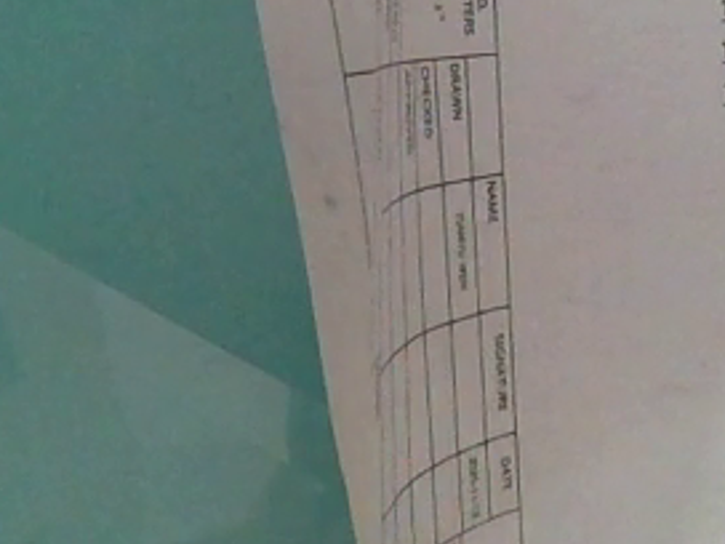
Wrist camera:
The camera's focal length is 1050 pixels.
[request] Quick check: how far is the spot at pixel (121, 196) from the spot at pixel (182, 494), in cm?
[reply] ~4.3 centimeters
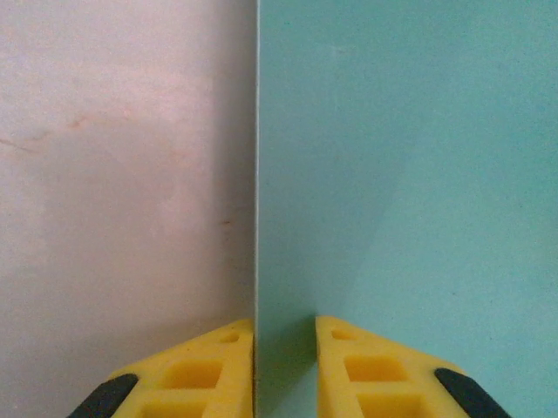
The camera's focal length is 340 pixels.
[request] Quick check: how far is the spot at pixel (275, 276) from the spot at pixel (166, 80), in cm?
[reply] ~5.7 centimeters
